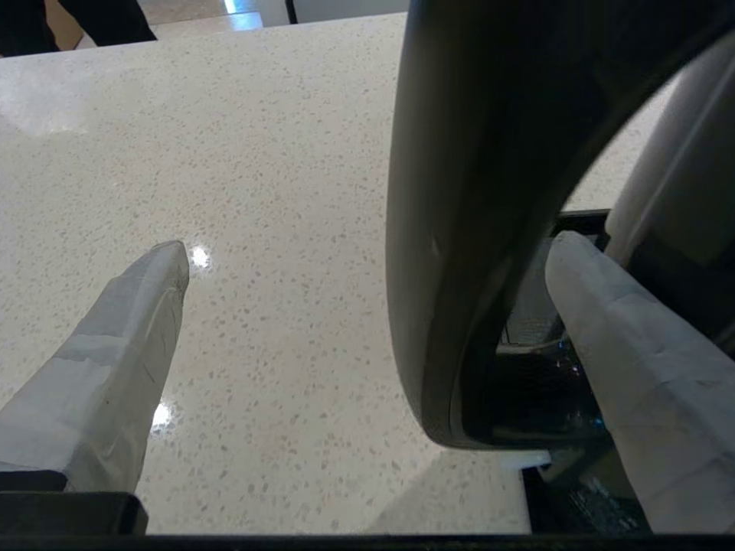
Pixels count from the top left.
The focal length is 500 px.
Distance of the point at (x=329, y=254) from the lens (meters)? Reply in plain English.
The camera is separated from the point at (x=329, y=254) by 0.332 m.

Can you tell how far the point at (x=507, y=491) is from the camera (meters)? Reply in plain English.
The camera depth at the point at (x=507, y=491) is 0.237 m.

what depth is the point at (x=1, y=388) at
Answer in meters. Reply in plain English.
The distance between the lens and the point at (x=1, y=388) is 0.293 m.

